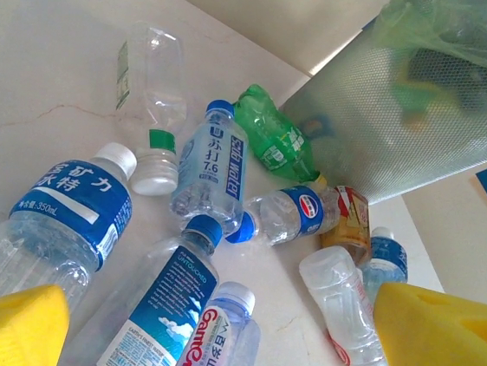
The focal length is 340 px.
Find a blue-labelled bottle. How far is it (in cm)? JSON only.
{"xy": [211, 186], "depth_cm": 28.3}
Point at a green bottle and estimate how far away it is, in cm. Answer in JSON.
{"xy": [278, 144], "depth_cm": 40.8}
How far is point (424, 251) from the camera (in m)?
0.663
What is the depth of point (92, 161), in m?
0.237
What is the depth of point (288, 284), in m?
0.368
